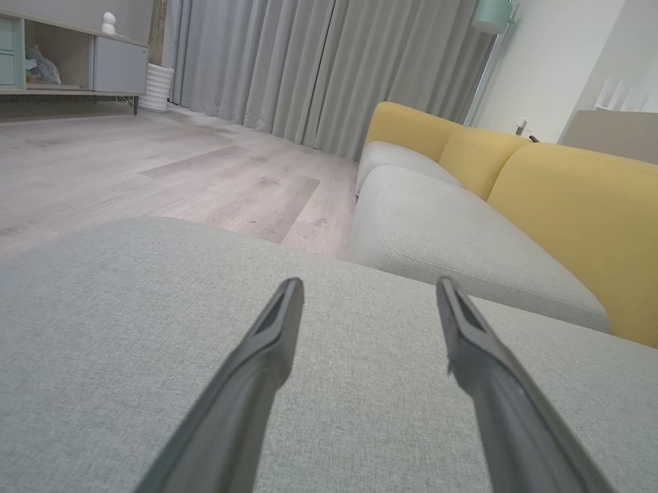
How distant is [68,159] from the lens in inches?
60.05

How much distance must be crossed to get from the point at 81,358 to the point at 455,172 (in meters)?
2.242

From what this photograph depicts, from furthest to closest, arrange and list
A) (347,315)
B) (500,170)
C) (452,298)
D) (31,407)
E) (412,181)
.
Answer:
(500,170)
(412,181)
(347,315)
(31,407)
(452,298)

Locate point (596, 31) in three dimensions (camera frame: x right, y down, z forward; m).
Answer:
(1.370, -1.119, 1.562)

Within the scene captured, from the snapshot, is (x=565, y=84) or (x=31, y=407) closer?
(x=31, y=407)

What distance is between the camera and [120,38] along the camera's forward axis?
2282 mm

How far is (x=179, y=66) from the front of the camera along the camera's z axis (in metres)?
3.532

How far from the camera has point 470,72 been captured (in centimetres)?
324.8

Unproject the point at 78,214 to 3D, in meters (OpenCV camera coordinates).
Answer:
(-0.793, -0.100, 1.137)

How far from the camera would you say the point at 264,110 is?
3604 millimetres

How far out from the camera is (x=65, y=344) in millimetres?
227

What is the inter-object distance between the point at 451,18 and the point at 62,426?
3.928 metres

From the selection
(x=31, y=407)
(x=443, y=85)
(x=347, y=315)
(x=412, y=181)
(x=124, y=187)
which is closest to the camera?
(x=31, y=407)

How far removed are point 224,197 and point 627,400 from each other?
157.2cm

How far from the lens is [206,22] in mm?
3368

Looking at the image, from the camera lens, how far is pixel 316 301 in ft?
1.086

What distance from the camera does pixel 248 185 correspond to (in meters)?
1.871

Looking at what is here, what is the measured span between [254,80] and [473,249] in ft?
11.279

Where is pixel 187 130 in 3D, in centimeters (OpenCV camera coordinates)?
(-107.6, -89.0, 271.6)

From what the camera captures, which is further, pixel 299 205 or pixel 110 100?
pixel 110 100

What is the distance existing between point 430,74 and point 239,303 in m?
3.653

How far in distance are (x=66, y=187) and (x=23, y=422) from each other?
4.569 ft

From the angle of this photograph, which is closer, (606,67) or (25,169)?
(25,169)
